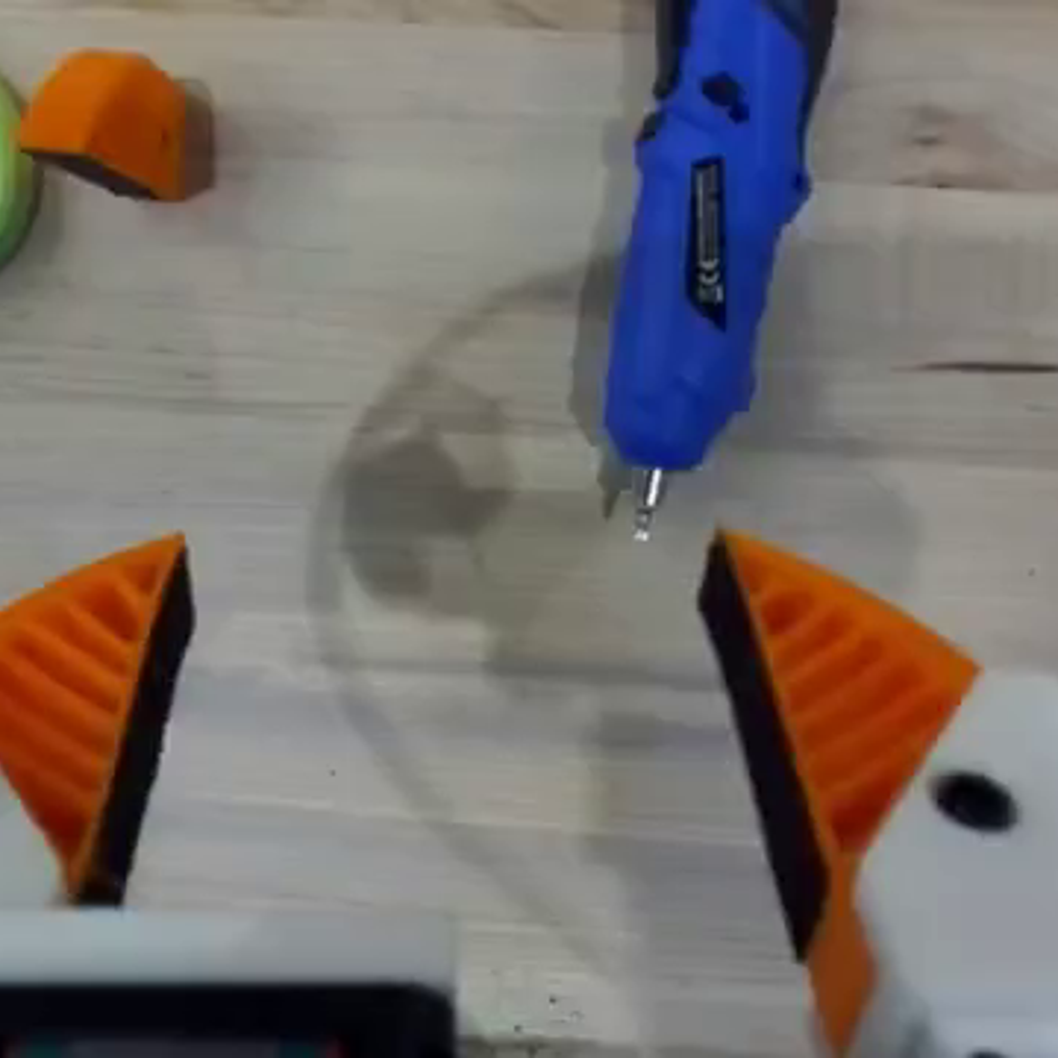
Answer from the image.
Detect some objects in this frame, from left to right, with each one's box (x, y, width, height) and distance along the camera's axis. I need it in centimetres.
- orange plastic part: [18, 50, 176, 150], 30.8 cm
- blue electric screwdriver: [605, 0, 233, 541], 32.4 cm

